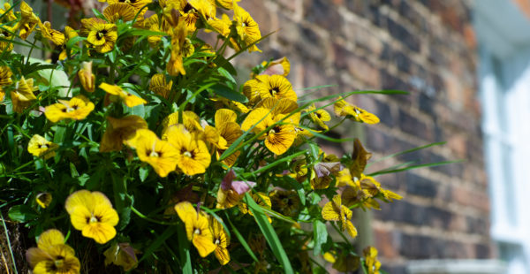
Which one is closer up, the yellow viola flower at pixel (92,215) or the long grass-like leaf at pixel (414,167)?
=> the yellow viola flower
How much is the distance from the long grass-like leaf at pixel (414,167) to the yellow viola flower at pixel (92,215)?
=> 28.2 cm
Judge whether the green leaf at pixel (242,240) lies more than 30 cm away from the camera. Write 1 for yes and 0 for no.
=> 1
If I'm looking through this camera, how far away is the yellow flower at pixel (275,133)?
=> 61.8 cm
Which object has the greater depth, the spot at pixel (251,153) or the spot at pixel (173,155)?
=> the spot at pixel (251,153)
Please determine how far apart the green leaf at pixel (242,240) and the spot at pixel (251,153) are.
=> 11.2 cm
